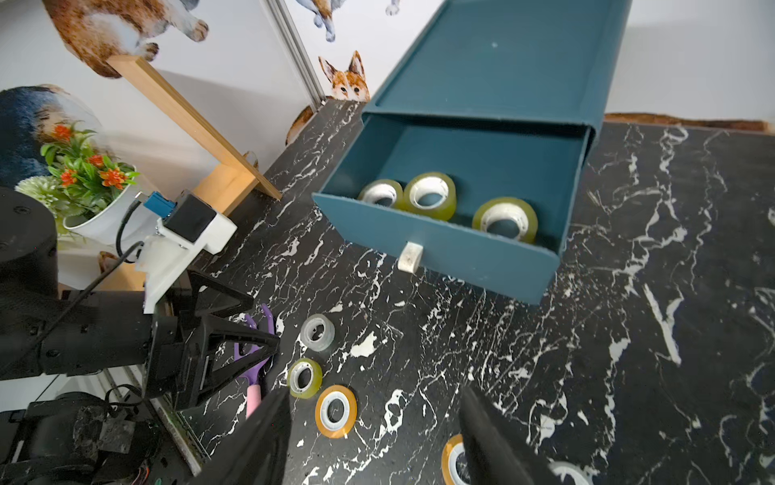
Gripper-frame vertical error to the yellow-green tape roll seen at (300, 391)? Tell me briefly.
Move the gripper 230 millimeters down.

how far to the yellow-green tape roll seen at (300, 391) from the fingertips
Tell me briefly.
307 millimeters away.

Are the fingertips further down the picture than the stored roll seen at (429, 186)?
Yes.

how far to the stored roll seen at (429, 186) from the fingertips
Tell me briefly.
204 millimeters away.

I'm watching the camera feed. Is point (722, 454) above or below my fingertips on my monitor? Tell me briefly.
Point (722, 454) appears below the fingertips in the photo.

